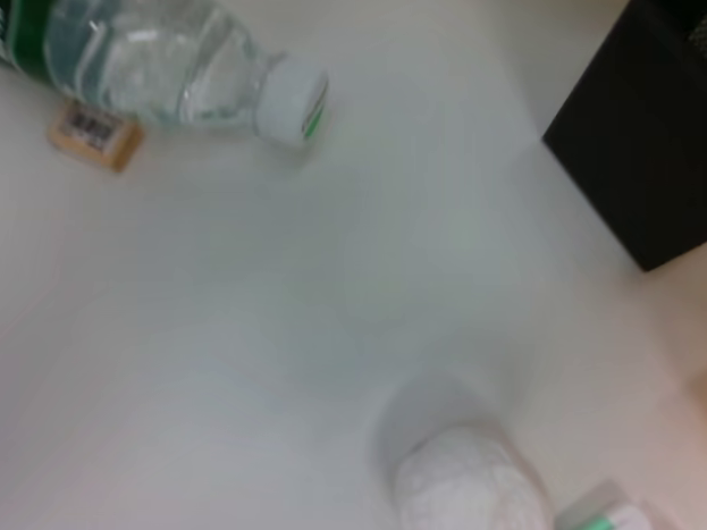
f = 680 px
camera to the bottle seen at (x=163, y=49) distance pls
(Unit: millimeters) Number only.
256
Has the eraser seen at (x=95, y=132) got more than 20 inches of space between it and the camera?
No.
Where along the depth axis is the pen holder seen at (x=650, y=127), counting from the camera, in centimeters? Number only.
22.3
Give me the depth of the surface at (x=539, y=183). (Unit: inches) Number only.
11.4
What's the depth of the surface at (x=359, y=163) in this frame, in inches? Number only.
11.6
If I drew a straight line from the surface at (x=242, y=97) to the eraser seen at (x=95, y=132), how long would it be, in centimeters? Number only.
6.8
